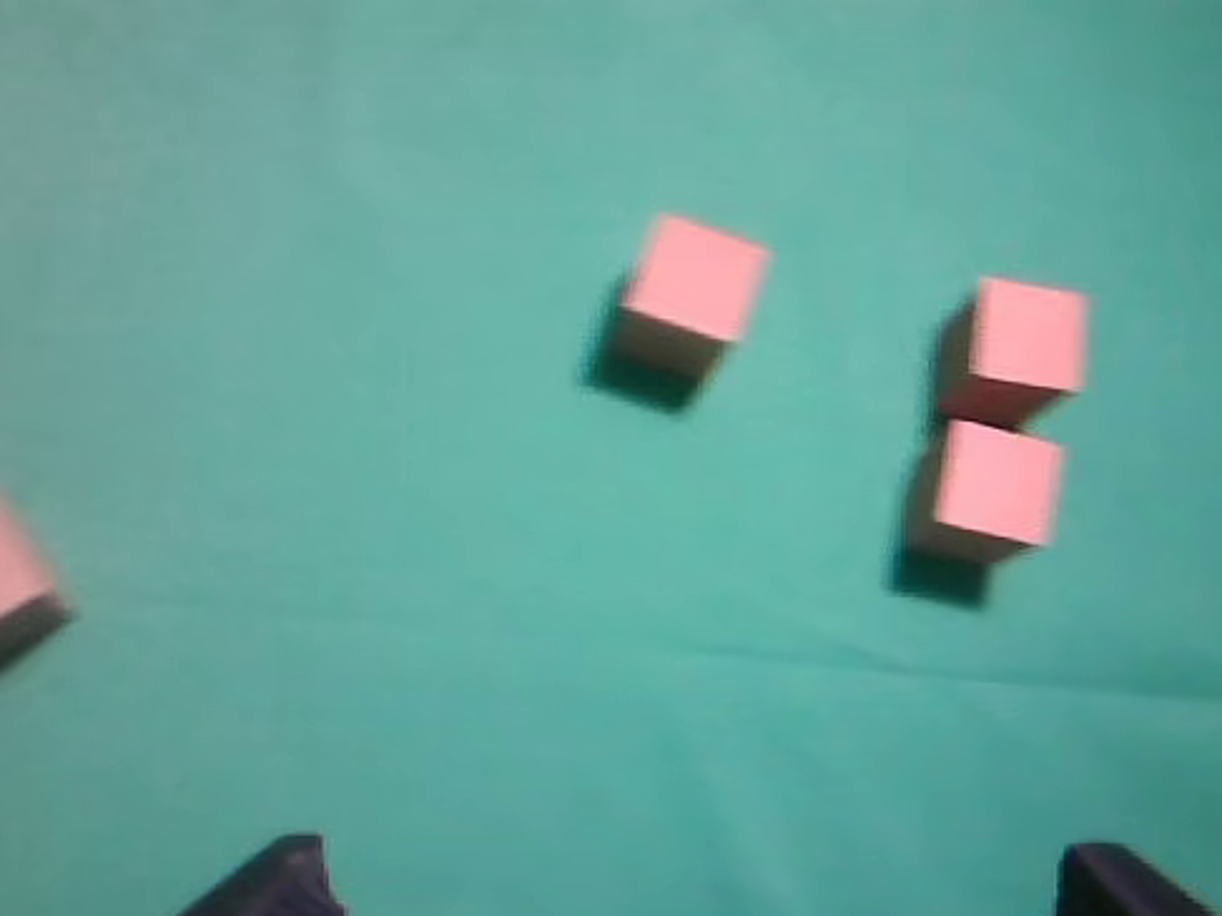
<question>Does the block at (989, 483) measure more than 5 cm in width?
a. No
b. Yes</question>
<answer>a</answer>
<question>Does the block at (989, 483) need moving right or left to be centred horizontally in the frame?
a. left
b. right</question>
<answer>a</answer>
